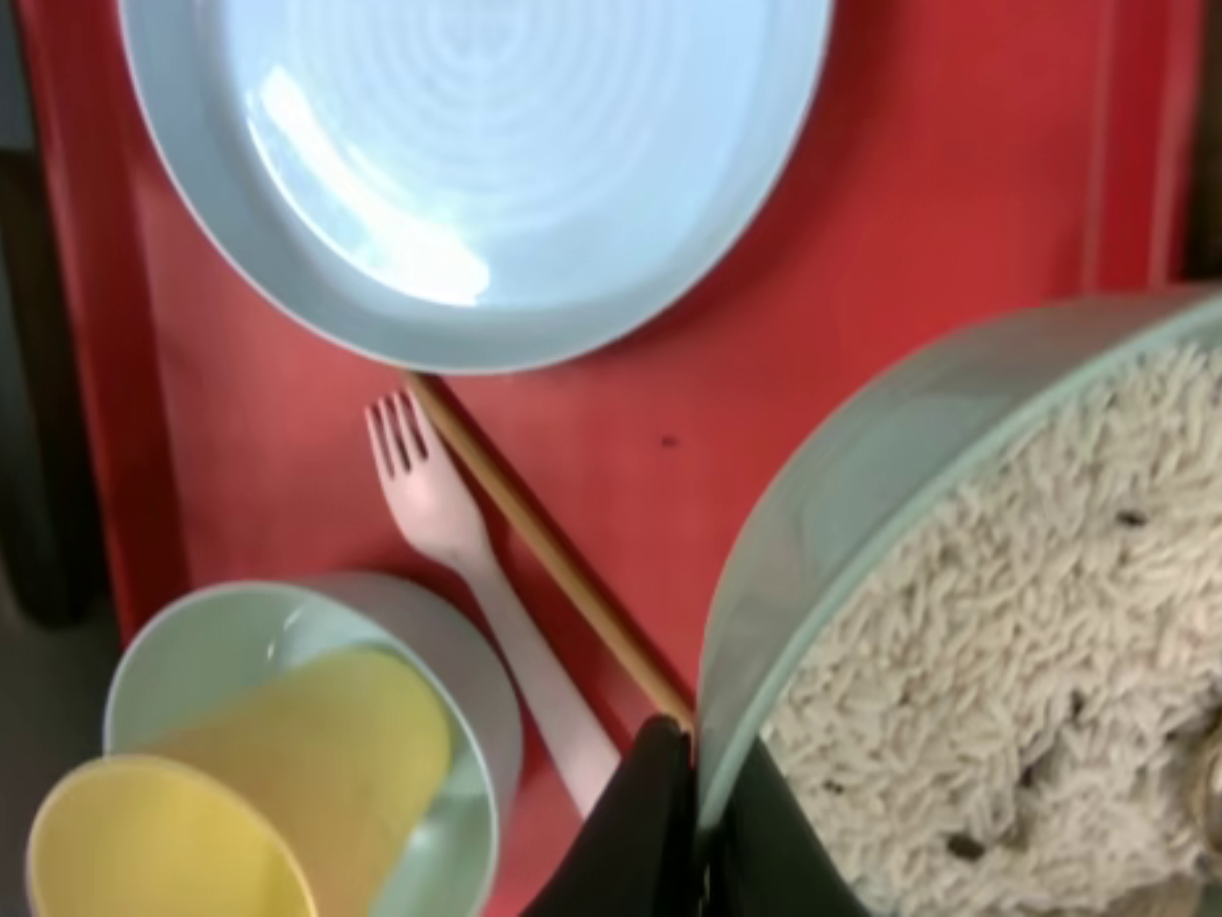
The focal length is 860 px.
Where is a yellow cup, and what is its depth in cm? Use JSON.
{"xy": [245, 821], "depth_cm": 19.3}
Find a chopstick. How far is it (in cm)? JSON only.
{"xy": [497, 484], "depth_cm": 24.3}
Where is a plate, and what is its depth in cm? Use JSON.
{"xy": [474, 151], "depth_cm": 22.7}
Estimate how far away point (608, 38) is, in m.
0.21
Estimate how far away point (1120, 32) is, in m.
0.20
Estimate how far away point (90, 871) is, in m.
0.20
